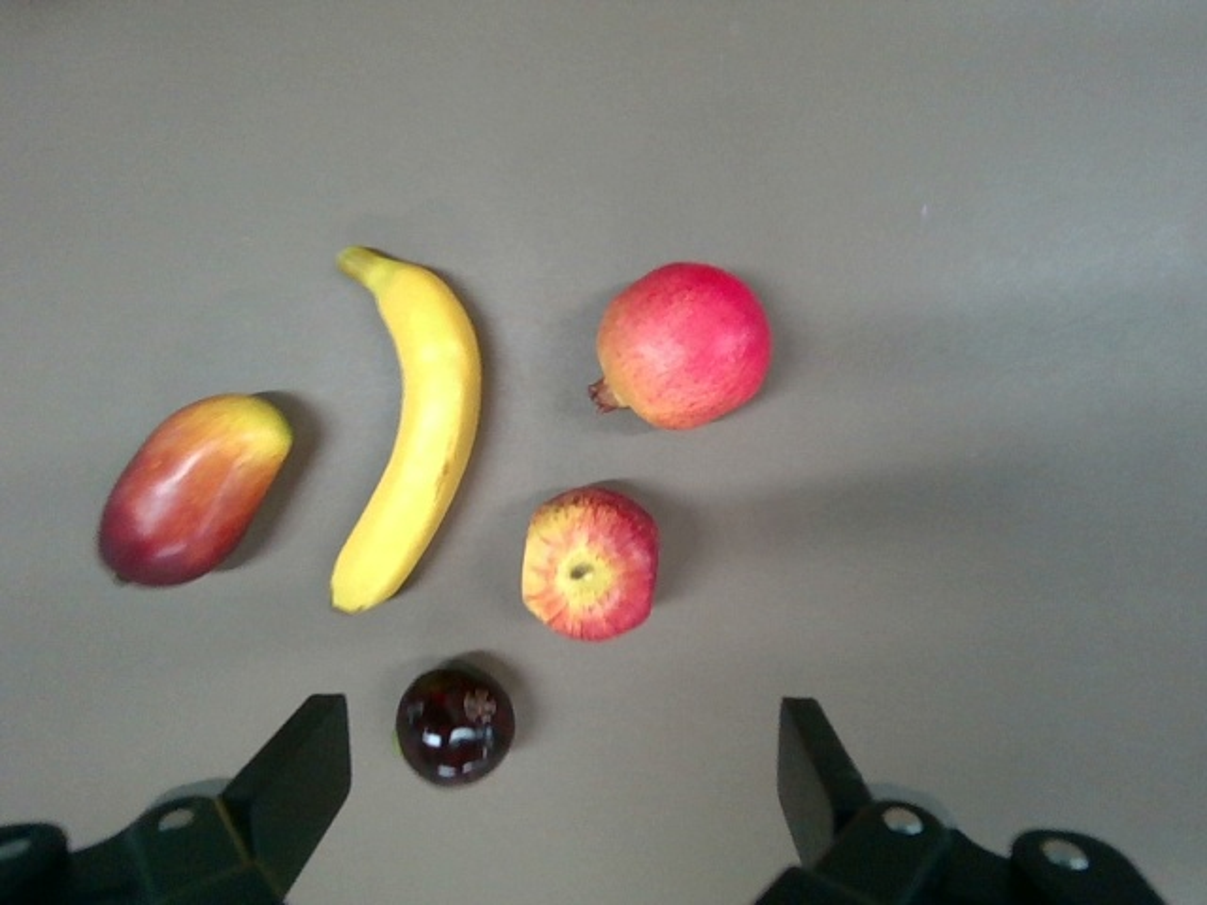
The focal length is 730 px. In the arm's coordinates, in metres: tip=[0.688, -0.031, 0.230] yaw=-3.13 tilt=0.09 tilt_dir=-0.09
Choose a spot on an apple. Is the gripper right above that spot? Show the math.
Apple: pixel (589, 562)
Going straight down, the gripper lands at: (621, 570)
Offset right in the image ≈ -0.015 m
Offset up in the image ≈ 0.003 m
Image right, in the arm's axes = (cos(yaw), sin(yaw)) = (cos(-3.13), sin(-3.13)) = (-1.000, -0.012)
Image up, in the arm's axes = (-sin(yaw), cos(yaw)) = (0.012, -1.000)
Move = offset right × image right + offset up × image up = -0.015 × (-1.000, -0.012) + 0.003 × (0.012, -1.000) = (0.015, -0.003) m
Target = tip + move = (0.688, -0.031) + (0.015, -0.003) = (0.703, -0.034) m
Distance to move = √(0.015² + (-0.003)²) = 0.015 m
Lined up (within 0.02 m)? 0.015 < 0.02, so yes
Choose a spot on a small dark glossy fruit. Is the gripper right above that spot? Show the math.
Small dark glossy fruit: pixel (457, 723)
Going straight down, the gripper lands at: (621, 570)
Offset right in the image ≈ -0.084 m
Offset up in the image ≈ -0.082 m
Image right, in the arm's axes = (cos(yaw), sin(yaw)) = (cos(-3.13), sin(-3.13)) = (-1.000, -0.012)
Image up, in the arm's axes = (-sin(yaw), cos(yaw)) = (0.012, -1.000)
Move = offset right × image right + offset up × image up = -0.084 × (-1.000, -0.012) + (-0.082) × (0.012, -1.000) = (0.083, 0.083) m
Target = tip + move = (0.688, -0.031) + (0.083, 0.083) = (0.771, 0.052) m
Distance to move = √(0.083² + 0.083²) = 0.117 m
Lined up (within 0.02 m)? 0.117 ≥ 0.02, so no
